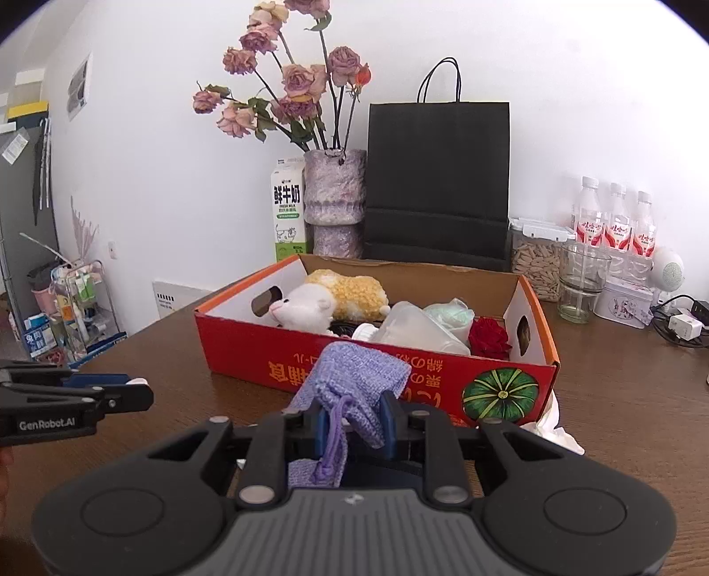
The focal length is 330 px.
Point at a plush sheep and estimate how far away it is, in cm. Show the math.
Position in the image: (360, 297)
Edges: (343, 320), (350, 277)
Apparent span = √((350 - 343)² + (320 - 277)²) = 44 px
Physical span ≈ 4.9 cm
Distance = focal length · physical span / apparent span = 330 · 4.9 / 44 = 36.8 cm
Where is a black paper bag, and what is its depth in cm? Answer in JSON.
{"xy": [439, 161], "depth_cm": 48.3}
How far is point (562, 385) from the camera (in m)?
0.291
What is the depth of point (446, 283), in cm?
42.9
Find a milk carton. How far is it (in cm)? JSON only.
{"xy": [291, 231], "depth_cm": 67.2}
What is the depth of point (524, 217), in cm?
54.7
